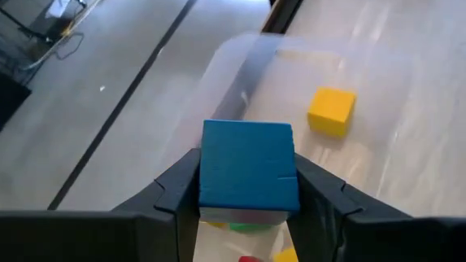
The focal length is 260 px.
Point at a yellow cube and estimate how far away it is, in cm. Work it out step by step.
Location: (332, 111)
Edge pixels: (310, 105), (350, 116)
Apparent span = sqrt((350 - 310)**2 + (116 - 105)**2) = 41 px
Real span ~ 3.0 cm
Distance = focal length * real span / apparent span = 260 * 3.0 / 41 = 19.0 cm
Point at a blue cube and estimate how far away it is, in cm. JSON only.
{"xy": [248, 164], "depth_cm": 8.0}
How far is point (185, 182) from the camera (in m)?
0.076
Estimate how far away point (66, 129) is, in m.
1.797
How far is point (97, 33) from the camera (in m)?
2.326
